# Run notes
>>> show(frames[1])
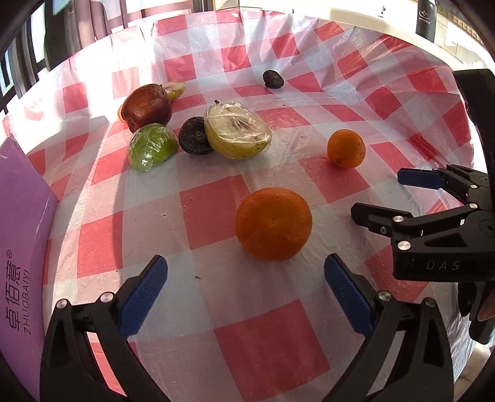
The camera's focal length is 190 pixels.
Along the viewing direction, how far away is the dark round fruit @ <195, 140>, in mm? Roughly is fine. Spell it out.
one hundred sixty-eight millimetres
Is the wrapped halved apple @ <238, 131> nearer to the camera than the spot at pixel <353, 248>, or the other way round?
the spot at pixel <353, 248>
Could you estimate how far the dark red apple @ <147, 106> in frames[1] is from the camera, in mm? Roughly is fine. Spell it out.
one hundred seventy-two millimetres
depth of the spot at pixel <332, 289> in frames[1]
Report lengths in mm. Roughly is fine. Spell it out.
ninety-six millimetres
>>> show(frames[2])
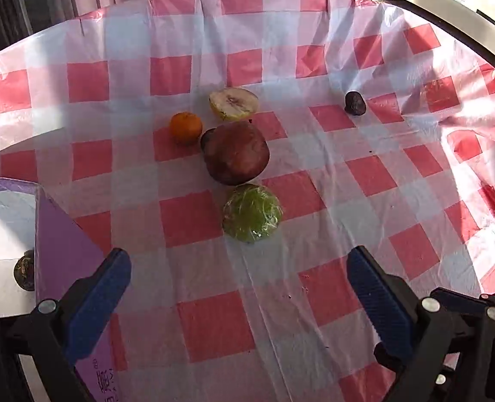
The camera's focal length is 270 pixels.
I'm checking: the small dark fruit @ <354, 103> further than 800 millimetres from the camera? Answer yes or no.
no
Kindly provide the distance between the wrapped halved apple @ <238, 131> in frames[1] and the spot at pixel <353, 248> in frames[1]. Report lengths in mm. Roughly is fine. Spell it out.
one hundred thirty-two millimetres
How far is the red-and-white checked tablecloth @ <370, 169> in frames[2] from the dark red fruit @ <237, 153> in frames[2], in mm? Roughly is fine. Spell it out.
one hundred eighty-five millimetres
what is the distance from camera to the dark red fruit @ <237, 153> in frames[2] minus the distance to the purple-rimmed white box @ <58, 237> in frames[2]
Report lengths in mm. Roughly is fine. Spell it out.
ninety-eight millimetres
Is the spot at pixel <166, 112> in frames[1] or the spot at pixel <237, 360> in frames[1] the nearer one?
the spot at pixel <237, 360> in frames[1]
